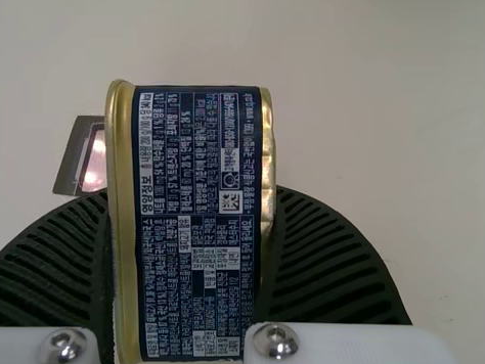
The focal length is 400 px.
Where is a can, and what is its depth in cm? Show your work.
Pixel: (192, 148)
Endpoints: (187, 85), (201, 359)
Apparent size = sqrt((201 - 187)^2 + (359 - 85)^2) = 274 px
Actual size ≈ 8.0 cm
Depth = focal length * actual size / apparent size = 400 * 8.0 / 274 = 11.7 cm
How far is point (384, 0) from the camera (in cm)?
24.0
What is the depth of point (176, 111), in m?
0.111
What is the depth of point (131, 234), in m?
0.113
